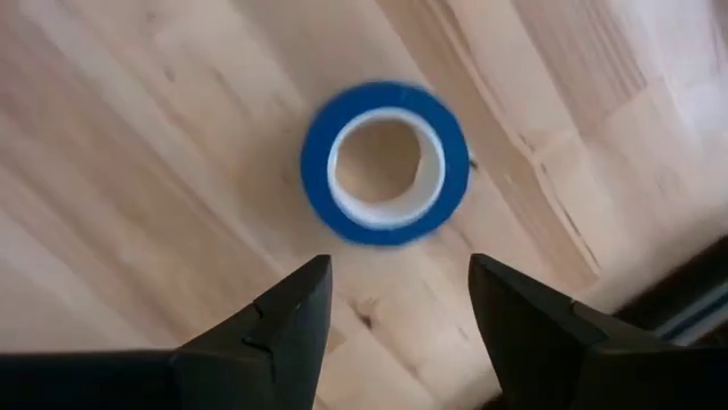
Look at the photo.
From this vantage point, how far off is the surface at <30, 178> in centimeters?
Estimated at 14.0 cm.

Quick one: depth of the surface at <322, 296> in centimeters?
Its depth is about 9.1 cm.

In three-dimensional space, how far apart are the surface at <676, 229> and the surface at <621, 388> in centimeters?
About 19.4 cm.

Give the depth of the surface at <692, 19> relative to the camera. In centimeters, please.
The depth is 15.9 cm.

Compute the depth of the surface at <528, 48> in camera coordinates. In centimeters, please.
Maybe 15.3 cm.

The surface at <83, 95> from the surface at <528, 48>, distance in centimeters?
Looks like 17.5 cm.

